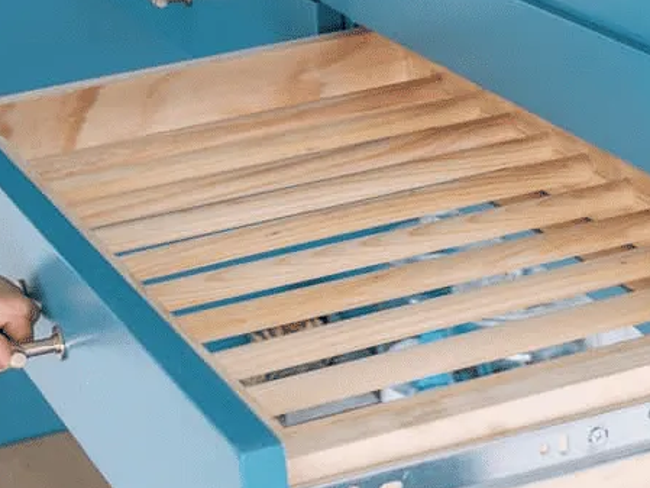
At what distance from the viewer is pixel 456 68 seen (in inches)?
41.6

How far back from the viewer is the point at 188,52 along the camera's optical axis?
5.64 ft

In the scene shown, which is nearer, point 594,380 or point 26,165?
point 594,380

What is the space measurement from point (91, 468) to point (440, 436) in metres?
1.26

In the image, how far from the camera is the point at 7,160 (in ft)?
3.41

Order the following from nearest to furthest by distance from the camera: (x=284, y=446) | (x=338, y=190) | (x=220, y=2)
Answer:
1. (x=284, y=446)
2. (x=338, y=190)
3. (x=220, y=2)

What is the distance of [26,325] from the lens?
38.2 inches

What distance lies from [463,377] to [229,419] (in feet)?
3.87

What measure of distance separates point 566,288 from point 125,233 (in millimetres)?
259

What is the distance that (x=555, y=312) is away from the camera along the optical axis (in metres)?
0.88

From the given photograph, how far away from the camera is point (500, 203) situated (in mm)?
1061

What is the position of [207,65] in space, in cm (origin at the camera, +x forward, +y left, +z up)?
(123, 8, 12)

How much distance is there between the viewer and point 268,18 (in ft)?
4.48

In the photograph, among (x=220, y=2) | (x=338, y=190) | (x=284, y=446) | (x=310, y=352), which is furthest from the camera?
(x=220, y=2)

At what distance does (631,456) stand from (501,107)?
44cm

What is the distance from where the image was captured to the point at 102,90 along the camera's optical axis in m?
1.22

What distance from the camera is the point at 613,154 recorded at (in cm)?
93

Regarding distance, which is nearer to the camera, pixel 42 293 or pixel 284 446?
pixel 284 446

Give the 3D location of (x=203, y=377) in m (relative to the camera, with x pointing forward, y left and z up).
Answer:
(0.75, 0.05, -0.05)

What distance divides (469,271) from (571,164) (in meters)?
0.16

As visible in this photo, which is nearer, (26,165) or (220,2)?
(26,165)

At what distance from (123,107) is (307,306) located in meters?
0.33

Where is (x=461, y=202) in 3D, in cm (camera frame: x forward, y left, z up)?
(104, -7, 2)
